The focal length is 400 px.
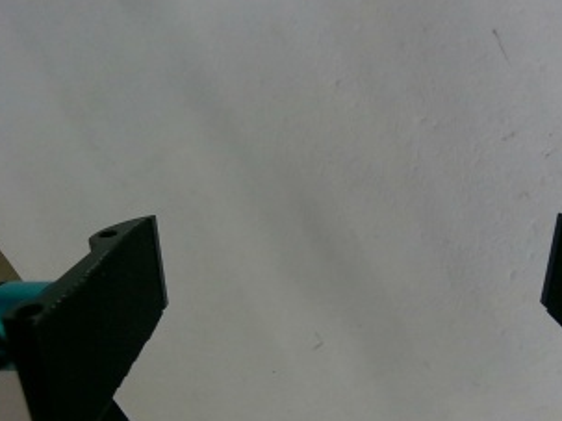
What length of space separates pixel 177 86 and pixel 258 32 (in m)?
0.041

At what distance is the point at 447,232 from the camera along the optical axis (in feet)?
0.576

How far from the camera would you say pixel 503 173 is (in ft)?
0.559

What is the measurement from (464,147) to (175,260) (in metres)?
0.137

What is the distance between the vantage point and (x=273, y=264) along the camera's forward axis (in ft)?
0.598

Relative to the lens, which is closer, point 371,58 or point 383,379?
point 371,58

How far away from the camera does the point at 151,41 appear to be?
0.171 m

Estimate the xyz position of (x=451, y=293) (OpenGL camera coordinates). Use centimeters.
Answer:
(7.8, -3.8, -18.0)

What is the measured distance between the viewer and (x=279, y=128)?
0.173m

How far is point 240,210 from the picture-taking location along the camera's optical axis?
0.179 m

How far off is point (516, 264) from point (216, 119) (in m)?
0.149

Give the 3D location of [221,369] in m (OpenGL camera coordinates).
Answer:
(-0.027, -0.075, -0.191)

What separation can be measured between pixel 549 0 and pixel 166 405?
0.249 meters

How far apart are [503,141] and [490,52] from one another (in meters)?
0.038

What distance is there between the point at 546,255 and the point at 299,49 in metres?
0.143

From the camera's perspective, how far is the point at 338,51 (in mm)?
167

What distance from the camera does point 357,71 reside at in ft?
0.550

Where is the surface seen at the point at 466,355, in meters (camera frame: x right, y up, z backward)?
(0.087, -0.068, -0.184)

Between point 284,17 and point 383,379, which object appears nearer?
point 284,17

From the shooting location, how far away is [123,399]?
19.6cm
